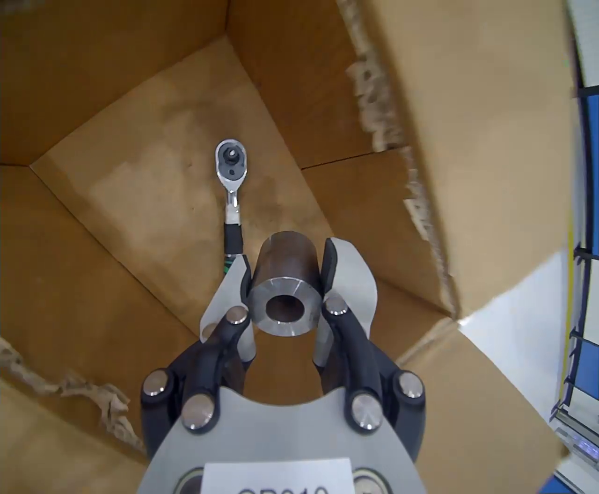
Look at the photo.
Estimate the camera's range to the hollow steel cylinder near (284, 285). 0.102 m or so.
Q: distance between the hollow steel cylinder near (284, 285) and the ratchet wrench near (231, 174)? Close to 0.158 m.
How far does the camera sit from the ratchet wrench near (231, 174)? It's about 0.219 m away.
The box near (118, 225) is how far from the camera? 0.217 m, roughly.
